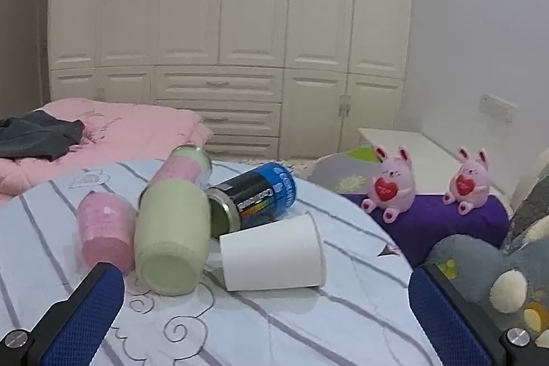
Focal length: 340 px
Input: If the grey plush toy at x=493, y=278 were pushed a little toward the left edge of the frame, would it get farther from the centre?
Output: No.
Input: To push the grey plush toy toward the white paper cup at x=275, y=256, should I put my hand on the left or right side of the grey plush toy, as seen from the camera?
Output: Right.
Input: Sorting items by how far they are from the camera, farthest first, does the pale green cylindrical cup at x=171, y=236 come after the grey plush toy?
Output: Yes.
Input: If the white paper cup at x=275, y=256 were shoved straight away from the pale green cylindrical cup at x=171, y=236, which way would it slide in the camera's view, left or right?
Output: Right.
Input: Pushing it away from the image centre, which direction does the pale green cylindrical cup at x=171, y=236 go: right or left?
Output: Left.
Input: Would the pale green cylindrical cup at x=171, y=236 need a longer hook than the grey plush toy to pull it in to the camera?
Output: No.
